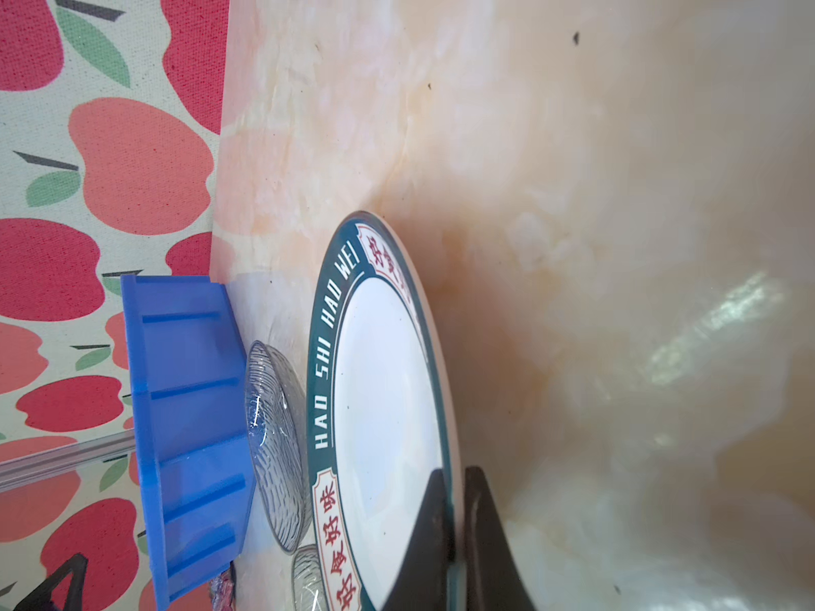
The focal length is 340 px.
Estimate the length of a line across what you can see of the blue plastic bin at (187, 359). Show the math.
Physical span ≈ 39.0 cm
Opposite edges: (179, 276), (206, 580)
Span in the image = √((206 - 179)² + (580 - 276)²) = 305 px
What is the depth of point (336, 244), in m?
0.165
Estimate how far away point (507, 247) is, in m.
0.111
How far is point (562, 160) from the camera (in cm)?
9.5
